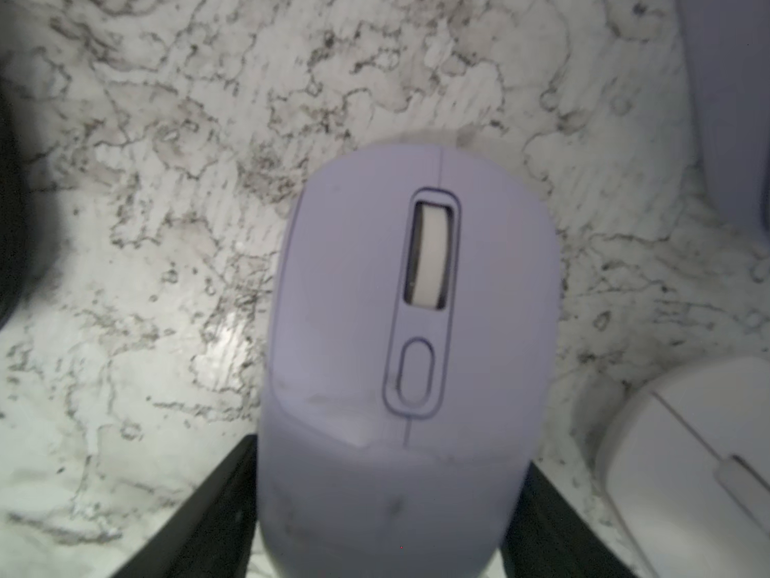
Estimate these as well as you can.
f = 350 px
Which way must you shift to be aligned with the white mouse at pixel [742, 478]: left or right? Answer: right
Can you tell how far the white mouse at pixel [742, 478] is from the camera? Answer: 7.5 centimetres
